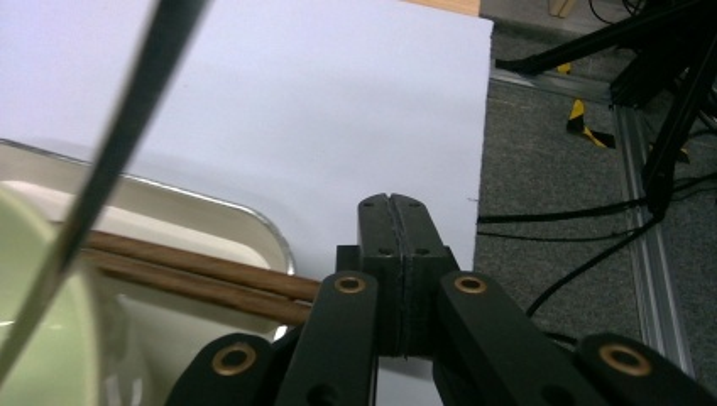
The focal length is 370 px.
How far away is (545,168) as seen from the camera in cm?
92.3

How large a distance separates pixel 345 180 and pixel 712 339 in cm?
99.2

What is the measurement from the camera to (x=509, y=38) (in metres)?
1.131

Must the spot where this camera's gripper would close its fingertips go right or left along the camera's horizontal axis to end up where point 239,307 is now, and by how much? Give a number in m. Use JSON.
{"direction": "left", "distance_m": 0.041}

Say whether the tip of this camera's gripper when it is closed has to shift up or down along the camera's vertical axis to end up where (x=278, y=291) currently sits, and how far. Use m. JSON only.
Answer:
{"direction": "down", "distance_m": 0.018}

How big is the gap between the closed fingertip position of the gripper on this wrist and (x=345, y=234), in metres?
0.036

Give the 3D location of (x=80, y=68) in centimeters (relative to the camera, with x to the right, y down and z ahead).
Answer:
(-13.4, -6.5, 17.6)

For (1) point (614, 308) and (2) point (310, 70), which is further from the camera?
(1) point (614, 308)

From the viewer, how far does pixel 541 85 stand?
1038 millimetres

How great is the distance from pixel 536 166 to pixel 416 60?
0.846m

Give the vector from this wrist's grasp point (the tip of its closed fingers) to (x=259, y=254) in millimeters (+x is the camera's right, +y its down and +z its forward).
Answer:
(-45, 13, 24)

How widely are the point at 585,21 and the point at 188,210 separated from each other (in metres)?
1.452

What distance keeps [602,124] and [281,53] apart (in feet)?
3.532

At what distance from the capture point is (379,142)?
0.544ft

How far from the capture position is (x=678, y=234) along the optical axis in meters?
0.859

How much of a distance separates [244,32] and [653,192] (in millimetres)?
1032

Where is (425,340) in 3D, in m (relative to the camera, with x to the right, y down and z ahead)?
(0.014, 0.029, 0.077)

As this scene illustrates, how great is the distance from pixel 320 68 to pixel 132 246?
4.66 inches

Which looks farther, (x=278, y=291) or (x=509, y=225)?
(x=509, y=225)

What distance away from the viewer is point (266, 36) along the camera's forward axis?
194 mm

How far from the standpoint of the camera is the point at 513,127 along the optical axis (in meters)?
0.975

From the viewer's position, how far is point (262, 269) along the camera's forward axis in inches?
4.10

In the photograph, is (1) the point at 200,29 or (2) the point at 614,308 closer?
(1) the point at 200,29

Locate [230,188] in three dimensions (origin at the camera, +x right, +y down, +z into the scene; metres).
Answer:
(-0.052, -0.006, 0.151)

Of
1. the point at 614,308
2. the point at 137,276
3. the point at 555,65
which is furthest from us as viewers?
the point at 555,65

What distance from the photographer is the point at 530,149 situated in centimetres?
94.6

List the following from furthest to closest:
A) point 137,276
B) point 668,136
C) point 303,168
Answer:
point 668,136 → point 303,168 → point 137,276
